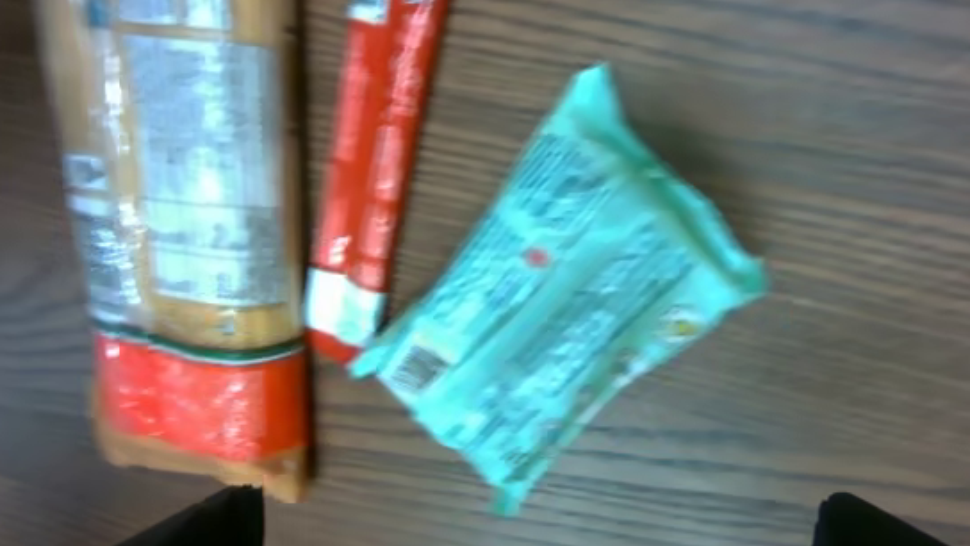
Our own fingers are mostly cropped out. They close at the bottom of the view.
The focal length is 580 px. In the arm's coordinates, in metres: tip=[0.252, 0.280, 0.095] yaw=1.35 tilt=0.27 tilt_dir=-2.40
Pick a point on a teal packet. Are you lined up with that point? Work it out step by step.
Teal packet: at (557, 273)
Going straight down, the gripper lands at: (602, 355)
Offset right in the image ≈ -0.013 m
Offset up in the image ≈ 0.024 m
Image right, in the arm's axes = (cos(yaw), sin(yaw)) = (cos(1.35), sin(1.35)) = (0.219, 0.976)
Image up, in the arm's axes = (-sin(yaw), cos(yaw)) = (-0.976, 0.219)
Move = offset right * image right + offset up * image up = -0.013 * (0.219, 0.976) + 0.024 * (-0.976, 0.219) = (-0.026, -0.007) m
Target = tip + move = (0.252, 0.280) + (-0.026, -0.007) = (0.226, 0.273) m
Length of the move = sqrt((-0.026)^2 + (-0.007)^2) = 0.027 m
Lined up (within 0.02 m)? 0.027 >= 0.02, so no
